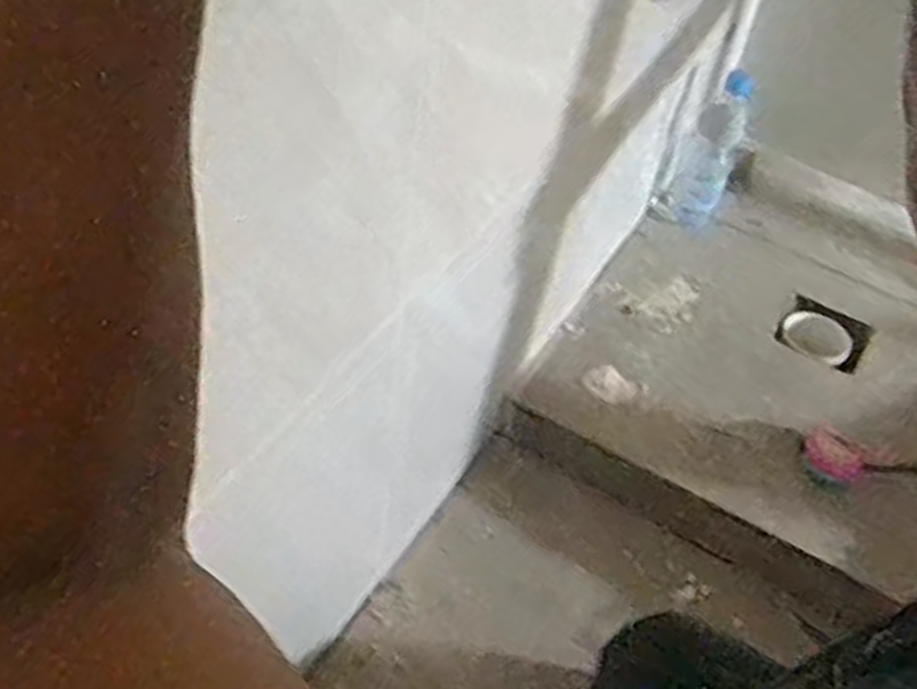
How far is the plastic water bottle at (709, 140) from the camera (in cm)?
136.4
